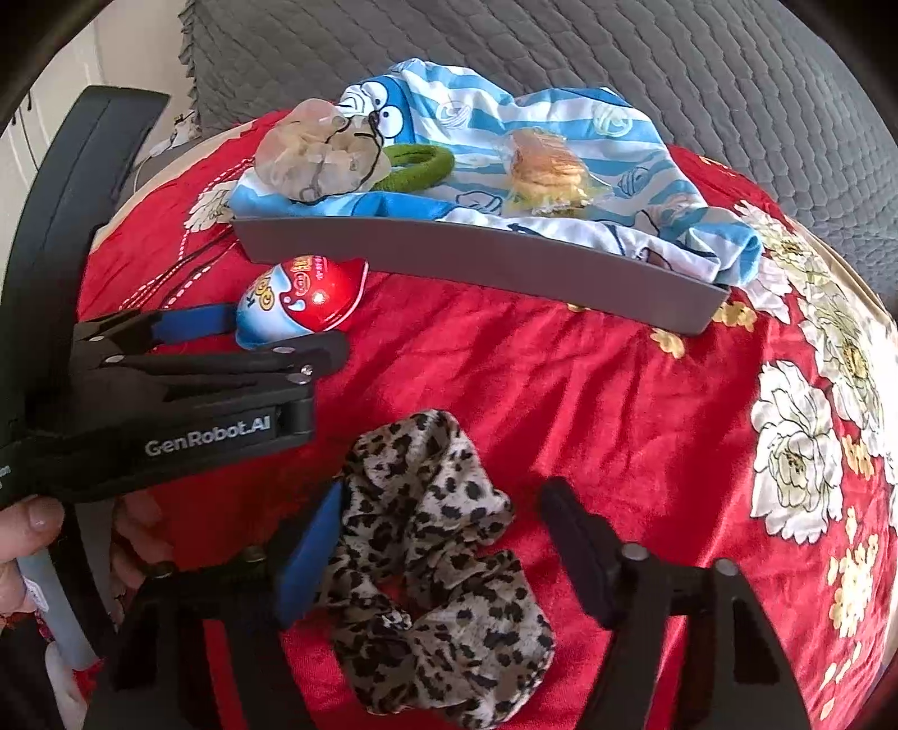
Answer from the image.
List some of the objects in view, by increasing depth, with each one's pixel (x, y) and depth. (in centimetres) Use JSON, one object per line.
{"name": "leopard print scrunchie", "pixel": [417, 483], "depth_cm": 10.2}
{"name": "packaged bread", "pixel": [546, 178], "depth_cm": 14.5}
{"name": "gray shallow box", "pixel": [655, 296], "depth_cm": 14.5}
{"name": "blue striped cloth", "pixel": [652, 211], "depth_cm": 16.8}
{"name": "green hair tie", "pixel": [422, 167], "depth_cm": 20.8}

